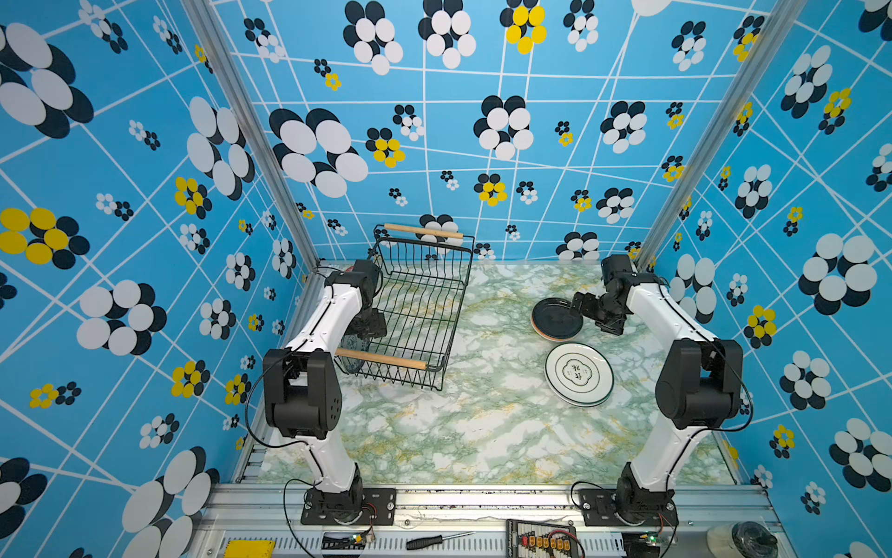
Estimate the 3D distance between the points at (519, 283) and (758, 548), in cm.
81.1
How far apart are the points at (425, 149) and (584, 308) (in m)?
0.603
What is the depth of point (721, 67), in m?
0.790
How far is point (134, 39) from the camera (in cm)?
57.9
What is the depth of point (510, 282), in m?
1.173
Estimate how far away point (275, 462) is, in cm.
81.5
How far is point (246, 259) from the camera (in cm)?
89.4
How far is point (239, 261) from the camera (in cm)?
86.2
